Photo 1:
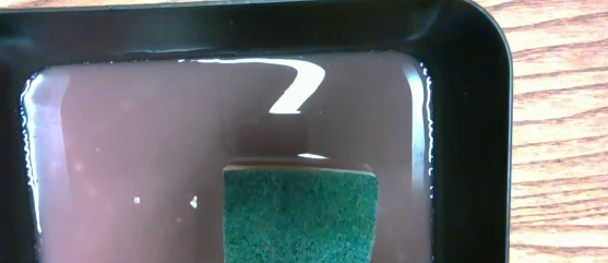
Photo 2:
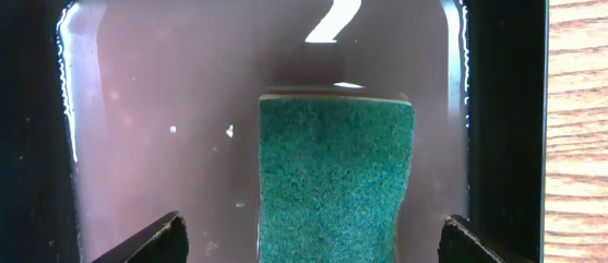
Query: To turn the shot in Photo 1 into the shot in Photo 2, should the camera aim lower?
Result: Yes
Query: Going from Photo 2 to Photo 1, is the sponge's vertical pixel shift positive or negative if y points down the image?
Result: Positive
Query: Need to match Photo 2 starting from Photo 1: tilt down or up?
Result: Down
